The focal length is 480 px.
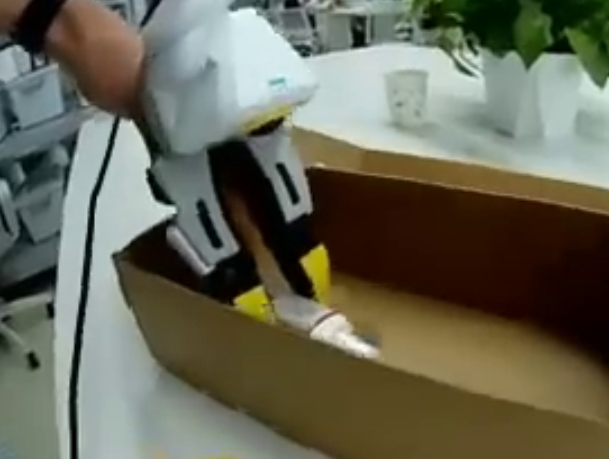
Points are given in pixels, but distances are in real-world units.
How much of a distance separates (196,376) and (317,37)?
5893 mm

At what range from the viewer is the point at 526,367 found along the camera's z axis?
0.250 m

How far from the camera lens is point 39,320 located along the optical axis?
5.999 ft

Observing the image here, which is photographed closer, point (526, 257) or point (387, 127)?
point (526, 257)

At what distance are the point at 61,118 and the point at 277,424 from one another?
2.130 metres

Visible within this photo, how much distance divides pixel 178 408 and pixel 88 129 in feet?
3.722

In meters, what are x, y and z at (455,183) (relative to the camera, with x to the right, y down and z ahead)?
(0.143, -0.045, 0.439)

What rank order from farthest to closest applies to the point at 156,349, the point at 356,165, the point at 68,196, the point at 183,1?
the point at 68,196, the point at 356,165, the point at 156,349, the point at 183,1

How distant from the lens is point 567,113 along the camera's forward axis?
0.585m

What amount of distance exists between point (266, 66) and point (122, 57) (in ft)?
0.333

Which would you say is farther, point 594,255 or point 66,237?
point 66,237

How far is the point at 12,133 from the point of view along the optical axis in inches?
75.61

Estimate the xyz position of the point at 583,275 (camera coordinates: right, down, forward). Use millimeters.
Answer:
(165, 27, 249)

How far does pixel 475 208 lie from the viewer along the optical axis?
0.282m

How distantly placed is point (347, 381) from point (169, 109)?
142 millimetres

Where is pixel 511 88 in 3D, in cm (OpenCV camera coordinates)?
(27.0, -19.4, 57.7)

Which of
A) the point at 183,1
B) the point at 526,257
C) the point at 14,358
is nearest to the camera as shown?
the point at 183,1

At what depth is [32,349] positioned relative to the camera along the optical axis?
1.641 meters

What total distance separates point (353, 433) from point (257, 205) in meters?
0.145

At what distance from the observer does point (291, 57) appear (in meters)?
0.207

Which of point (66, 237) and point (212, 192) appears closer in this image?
point (212, 192)

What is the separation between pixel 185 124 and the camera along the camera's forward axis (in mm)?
208

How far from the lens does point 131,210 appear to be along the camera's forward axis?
59.6 cm
